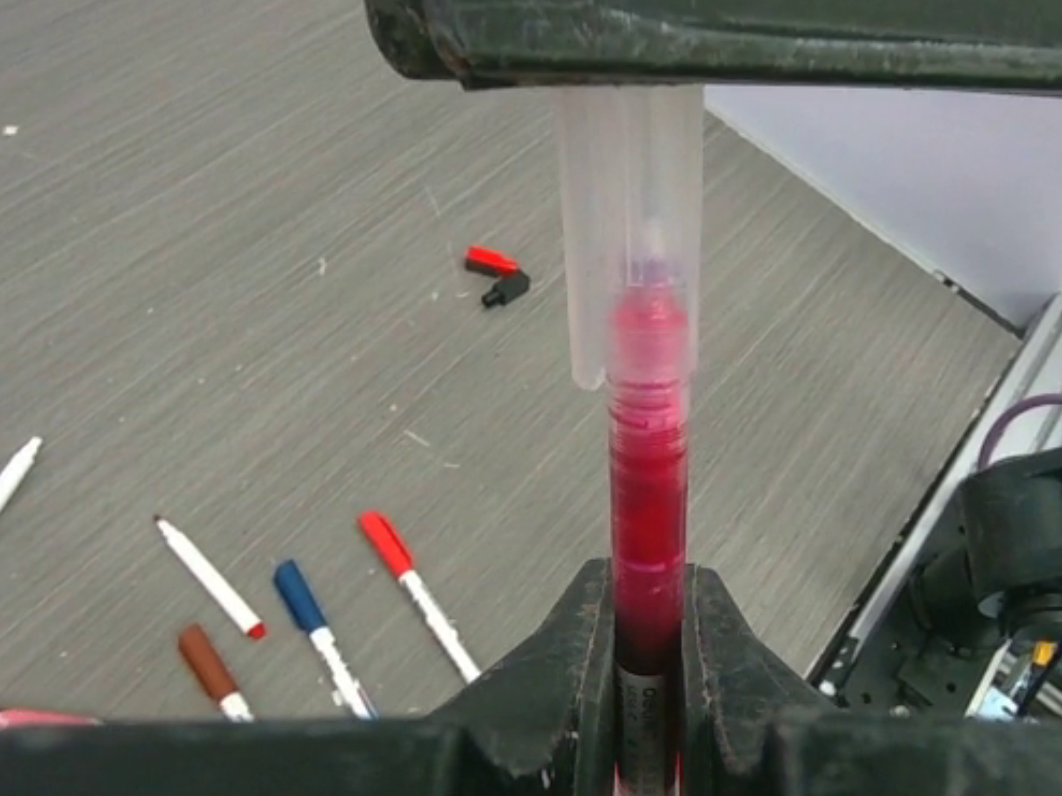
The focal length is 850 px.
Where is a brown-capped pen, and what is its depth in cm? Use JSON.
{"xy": [196, 652], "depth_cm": 41.2}
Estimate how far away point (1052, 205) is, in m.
0.64
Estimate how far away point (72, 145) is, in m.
0.53
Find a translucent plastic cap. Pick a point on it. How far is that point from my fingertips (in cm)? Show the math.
Where the fingertips would meet: pixel (641, 581), depth ≈ 14.9 cm
Translucent plastic cap: pixel (626, 138), depth ≈ 8.4 cm
Ahead = object depth − fingertip depth = 8.4 − 14.9 = -6.5 cm
Right of the fingertips ≈ 0.0 cm
Down from the fingertips ≈ -5.1 cm
Distance = √(ahead² + right² + down²) = √((-6.5)² + 0.0² + (-5.1)²) = 8.3 cm
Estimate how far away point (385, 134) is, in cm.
59.4
